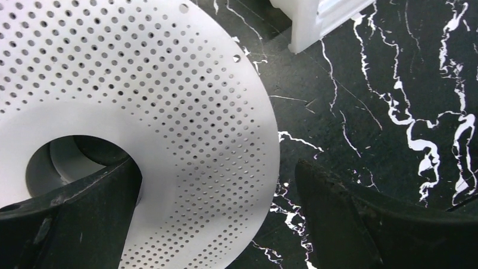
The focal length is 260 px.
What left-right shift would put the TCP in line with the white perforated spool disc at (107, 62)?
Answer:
0.044 metres to the left
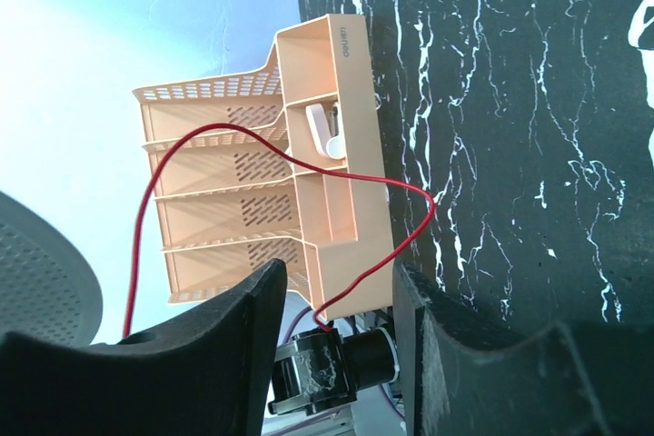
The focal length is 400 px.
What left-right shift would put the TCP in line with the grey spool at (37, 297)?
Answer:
0.113 metres to the left
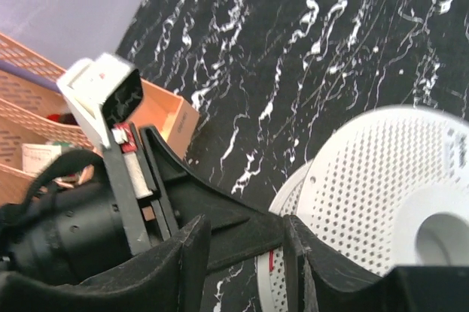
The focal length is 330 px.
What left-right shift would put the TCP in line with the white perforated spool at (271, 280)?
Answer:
0.014 metres to the right
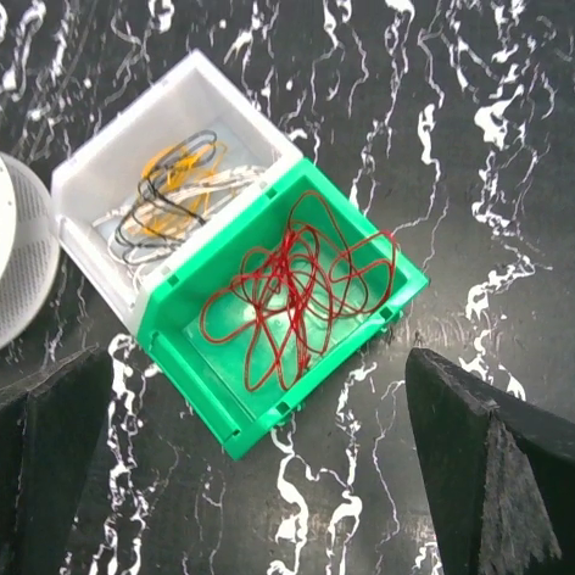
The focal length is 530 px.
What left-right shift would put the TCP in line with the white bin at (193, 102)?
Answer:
0.058 metres to the left
